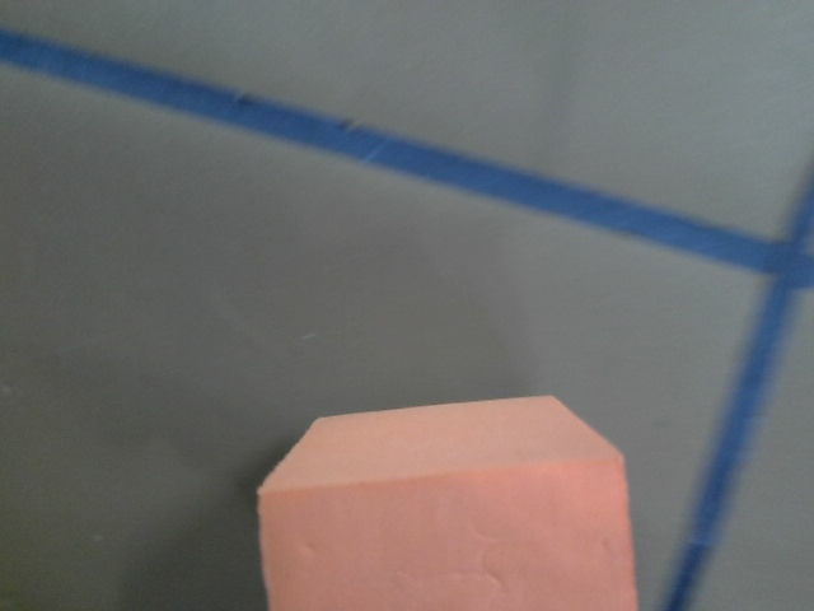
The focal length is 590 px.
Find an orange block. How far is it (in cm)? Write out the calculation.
Location: (485, 505)
Edge pixels: (260, 504), (627, 504)
Size in the image = 627 - 260 = 367 px
Real size ~ 6.3 cm
Distance from the camera = focal length * real size / size in the image = 590 * 6.3 / 367 = 10.1 cm
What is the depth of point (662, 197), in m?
0.17
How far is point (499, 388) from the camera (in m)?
0.17
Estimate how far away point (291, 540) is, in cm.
10.2
